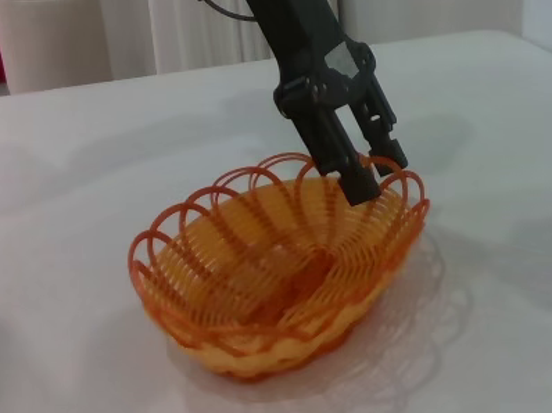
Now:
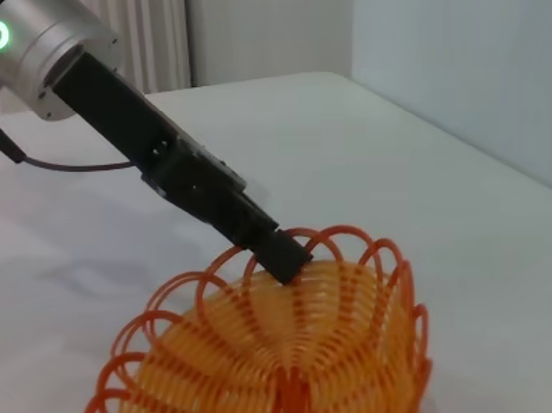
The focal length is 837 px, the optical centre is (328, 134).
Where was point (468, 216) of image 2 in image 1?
out of view
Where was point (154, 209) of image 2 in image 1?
hidden
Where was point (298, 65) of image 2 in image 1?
[452, 25]
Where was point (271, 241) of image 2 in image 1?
moved
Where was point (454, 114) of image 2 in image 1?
out of view
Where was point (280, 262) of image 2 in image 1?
moved
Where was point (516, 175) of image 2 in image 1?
out of view
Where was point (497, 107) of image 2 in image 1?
out of view
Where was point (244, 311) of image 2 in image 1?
moved
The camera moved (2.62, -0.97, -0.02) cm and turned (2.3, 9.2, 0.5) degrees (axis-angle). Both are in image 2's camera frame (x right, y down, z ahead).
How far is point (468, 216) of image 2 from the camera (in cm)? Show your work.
In image 1: out of view, so can't triangulate
Depth: about 55.8 cm
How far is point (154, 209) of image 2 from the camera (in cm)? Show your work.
In image 1: hidden, so can't triangulate
Depth: about 56.6 cm
